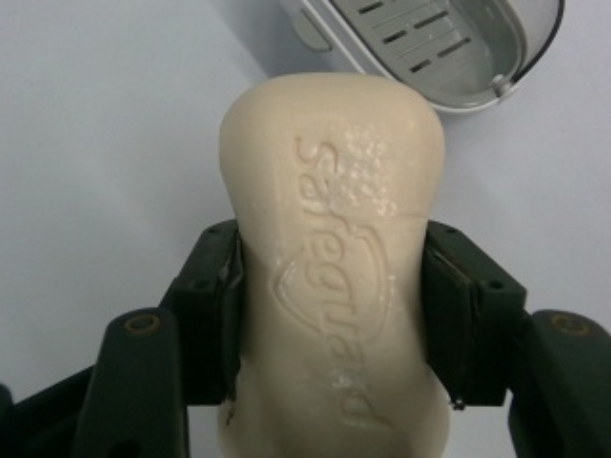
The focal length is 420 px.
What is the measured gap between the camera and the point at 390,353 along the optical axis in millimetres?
77

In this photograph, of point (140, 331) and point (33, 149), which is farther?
point (33, 149)

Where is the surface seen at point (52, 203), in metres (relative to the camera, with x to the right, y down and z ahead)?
(-0.111, -0.011, 0.178)

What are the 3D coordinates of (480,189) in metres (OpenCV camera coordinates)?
(0.087, -0.019, 0.209)

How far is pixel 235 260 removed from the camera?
8.3 centimetres

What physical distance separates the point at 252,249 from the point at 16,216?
14.9 cm

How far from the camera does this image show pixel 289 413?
0.248 feet

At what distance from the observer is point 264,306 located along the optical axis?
7.9 cm

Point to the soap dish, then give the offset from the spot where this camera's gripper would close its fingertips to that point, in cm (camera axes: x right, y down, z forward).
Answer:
(443, 44), offset (5.6, -8.9, 7.4)

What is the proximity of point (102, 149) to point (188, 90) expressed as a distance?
0.05m

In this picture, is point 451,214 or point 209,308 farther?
point 451,214

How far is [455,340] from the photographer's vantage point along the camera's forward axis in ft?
0.24

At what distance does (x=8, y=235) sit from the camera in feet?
0.57

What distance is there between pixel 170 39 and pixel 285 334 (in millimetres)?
177

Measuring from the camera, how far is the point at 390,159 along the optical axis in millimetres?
78

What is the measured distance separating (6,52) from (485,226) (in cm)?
24.1

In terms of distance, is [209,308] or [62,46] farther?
[62,46]

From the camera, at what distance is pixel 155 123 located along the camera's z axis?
191mm
